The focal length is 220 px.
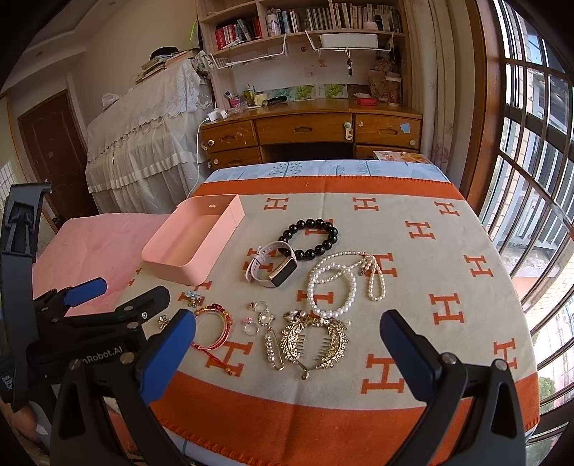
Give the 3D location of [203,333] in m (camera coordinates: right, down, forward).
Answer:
(-0.106, 0.109, 0.248)

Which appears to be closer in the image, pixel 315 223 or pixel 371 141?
pixel 315 223

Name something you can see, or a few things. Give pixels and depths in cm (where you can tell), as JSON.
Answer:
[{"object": "black bead bracelet", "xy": [310, 238]}, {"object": "watch", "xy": [271, 269]}, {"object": "small rings", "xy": [259, 317]}, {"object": "pearl strands", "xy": [334, 287]}, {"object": "gold comb", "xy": [316, 341], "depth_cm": 22.4}]

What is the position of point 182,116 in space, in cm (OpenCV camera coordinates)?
(-64.8, -80.2, 105.6)

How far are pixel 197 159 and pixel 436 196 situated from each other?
1.294m

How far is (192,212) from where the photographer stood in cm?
43.0

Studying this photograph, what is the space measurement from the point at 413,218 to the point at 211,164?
47.86 inches

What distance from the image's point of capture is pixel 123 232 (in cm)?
72.5

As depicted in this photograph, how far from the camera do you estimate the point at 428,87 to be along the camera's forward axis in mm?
623

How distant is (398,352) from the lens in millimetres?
82

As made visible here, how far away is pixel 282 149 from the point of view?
116.4 cm

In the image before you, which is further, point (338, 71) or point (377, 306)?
point (338, 71)

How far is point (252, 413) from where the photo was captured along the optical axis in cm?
17.2

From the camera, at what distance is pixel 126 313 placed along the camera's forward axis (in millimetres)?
104

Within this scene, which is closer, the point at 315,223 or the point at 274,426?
the point at 274,426

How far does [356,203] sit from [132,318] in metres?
0.386

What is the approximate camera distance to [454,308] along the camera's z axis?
21.2 centimetres

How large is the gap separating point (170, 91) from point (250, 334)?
1479 millimetres
